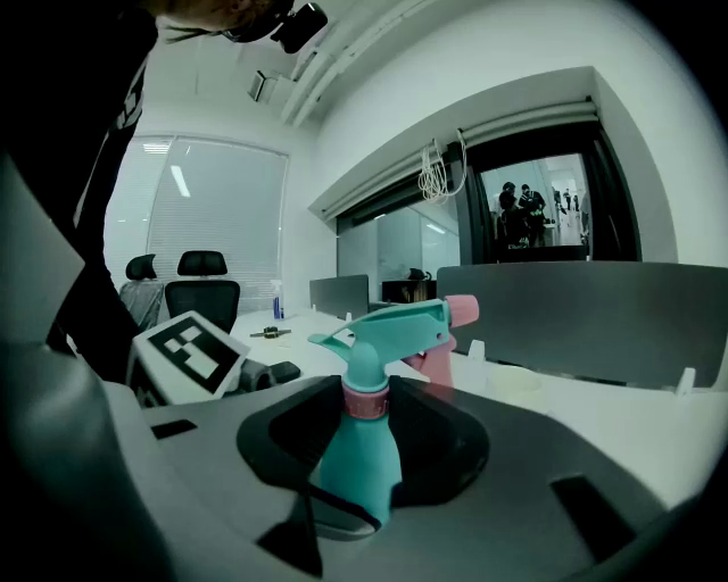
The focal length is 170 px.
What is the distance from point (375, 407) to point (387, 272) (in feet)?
7.024

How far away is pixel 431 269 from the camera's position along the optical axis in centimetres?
248.1

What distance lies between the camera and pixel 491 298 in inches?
14.14

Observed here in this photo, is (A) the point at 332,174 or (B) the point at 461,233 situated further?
(A) the point at 332,174

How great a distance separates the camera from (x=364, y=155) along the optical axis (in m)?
0.912

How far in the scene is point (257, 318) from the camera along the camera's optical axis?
102.4 cm

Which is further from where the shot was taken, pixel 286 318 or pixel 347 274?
pixel 347 274

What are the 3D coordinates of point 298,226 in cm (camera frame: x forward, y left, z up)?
(157.6, 65.3, 65.8)

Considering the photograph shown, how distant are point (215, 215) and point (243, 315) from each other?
91.5 cm

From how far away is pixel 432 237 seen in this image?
2.477 m

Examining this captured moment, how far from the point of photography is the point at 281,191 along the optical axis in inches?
57.24

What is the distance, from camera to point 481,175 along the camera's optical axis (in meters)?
0.806

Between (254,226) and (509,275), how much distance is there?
1.765 metres

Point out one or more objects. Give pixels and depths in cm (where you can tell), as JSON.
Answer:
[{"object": "pink collar", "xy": [366, 399], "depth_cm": 9.0}, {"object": "pink nozzle", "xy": [460, 310]}]

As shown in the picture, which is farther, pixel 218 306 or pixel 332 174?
pixel 332 174

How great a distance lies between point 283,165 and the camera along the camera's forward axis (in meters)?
1.426

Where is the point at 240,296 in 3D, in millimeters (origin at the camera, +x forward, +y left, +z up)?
(1309, 1079, -24)

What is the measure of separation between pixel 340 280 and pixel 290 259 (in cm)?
86.7
